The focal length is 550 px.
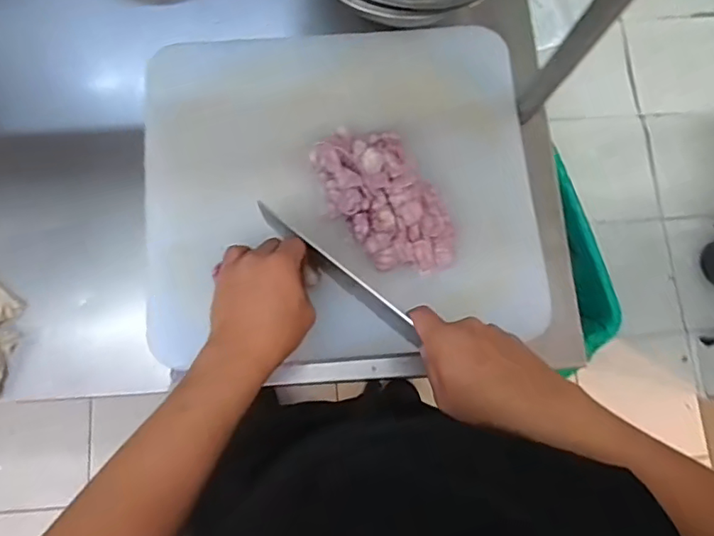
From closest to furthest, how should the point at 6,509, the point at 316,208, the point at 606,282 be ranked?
the point at 316,208 → the point at 606,282 → the point at 6,509

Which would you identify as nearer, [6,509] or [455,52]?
[455,52]

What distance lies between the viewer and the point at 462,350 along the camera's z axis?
42.3 centimetres

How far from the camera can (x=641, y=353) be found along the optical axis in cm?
140.8

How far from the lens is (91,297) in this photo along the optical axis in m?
0.56

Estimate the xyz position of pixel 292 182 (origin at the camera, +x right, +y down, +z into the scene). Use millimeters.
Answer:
(-67, -89, 555)

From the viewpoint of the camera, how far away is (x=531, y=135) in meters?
0.60

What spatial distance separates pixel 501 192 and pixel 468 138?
65 millimetres

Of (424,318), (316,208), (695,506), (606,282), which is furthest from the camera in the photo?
(606,282)

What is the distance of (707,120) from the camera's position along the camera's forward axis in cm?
147.5

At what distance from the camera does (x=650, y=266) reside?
1.45 meters

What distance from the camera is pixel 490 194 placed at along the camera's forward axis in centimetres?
56.2

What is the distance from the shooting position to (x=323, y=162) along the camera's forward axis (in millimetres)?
558

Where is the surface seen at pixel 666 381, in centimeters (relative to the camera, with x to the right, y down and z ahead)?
(75.0, 27.2, 138.8)

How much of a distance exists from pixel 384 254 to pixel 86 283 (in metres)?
0.31

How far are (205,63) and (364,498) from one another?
1.408 feet

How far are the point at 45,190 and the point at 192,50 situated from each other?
0.22m

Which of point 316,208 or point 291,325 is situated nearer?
point 291,325

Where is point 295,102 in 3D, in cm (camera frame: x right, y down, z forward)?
(-6.4, -17.1, 55.1)

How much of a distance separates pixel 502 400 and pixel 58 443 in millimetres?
1363

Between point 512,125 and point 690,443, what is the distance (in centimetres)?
115.0

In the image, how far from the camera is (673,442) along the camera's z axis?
135.5 centimetres

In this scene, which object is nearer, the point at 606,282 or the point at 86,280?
the point at 86,280
